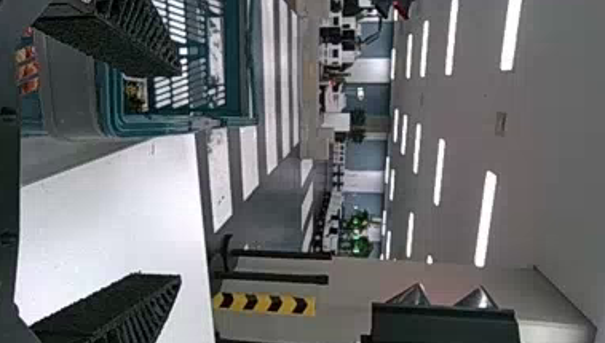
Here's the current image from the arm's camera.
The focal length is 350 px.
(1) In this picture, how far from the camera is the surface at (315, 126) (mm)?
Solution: Around 7382 millimetres
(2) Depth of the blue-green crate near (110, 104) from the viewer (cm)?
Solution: Around 19.8 centimetres
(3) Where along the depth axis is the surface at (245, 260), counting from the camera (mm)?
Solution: Around 3241 millimetres
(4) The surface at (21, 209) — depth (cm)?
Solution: Around 32.0 centimetres
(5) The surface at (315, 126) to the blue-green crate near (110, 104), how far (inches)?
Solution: Around 285.5 inches
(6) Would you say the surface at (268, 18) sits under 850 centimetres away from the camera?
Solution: Yes
